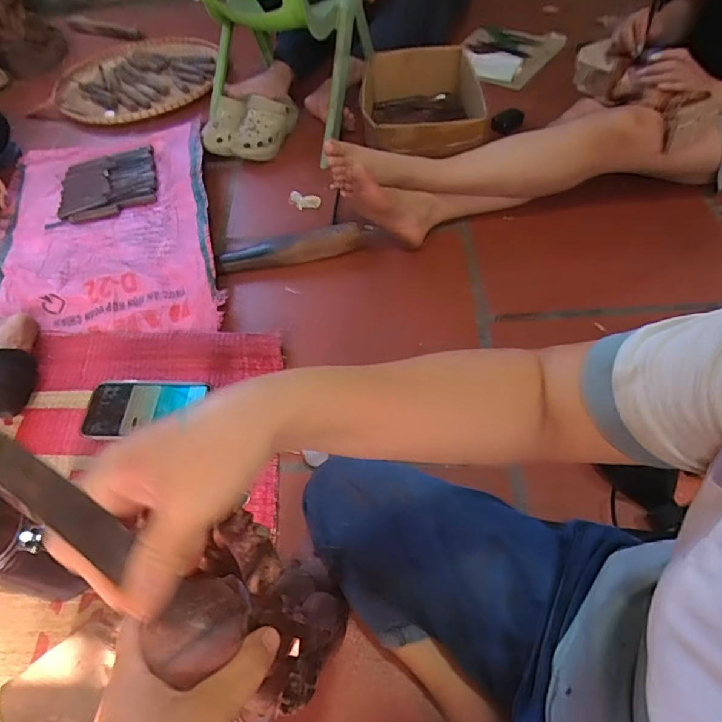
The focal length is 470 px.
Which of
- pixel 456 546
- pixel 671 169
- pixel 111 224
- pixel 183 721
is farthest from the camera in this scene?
pixel 111 224

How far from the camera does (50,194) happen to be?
108.3 centimetres

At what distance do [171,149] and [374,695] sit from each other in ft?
3.766

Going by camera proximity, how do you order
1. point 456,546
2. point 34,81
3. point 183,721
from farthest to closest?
point 34,81, point 456,546, point 183,721

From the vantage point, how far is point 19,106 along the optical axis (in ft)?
4.376

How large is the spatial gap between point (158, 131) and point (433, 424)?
1211 millimetres

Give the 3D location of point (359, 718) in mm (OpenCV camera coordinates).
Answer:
(-2, 410, 539)

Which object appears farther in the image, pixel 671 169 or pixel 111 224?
pixel 111 224

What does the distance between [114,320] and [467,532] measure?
0.725 metres

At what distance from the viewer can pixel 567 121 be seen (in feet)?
2.913

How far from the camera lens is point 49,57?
1422mm

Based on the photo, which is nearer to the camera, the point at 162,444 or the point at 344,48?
the point at 162,444

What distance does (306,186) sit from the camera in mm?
1042

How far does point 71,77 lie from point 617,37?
1.433 meters

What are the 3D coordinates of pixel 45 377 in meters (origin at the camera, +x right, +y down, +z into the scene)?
(-0.542, 0.028, 0.807)

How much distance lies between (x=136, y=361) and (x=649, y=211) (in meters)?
1.022

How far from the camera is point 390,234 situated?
3.043ft

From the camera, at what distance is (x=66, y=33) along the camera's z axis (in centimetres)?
152.3

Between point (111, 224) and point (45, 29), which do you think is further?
point (45, 29)

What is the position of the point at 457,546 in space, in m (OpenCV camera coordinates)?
(0.098, 0.189, 0.479)

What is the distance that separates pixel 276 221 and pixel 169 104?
573 mm

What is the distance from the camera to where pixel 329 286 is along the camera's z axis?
908mm

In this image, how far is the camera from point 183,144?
1103mm
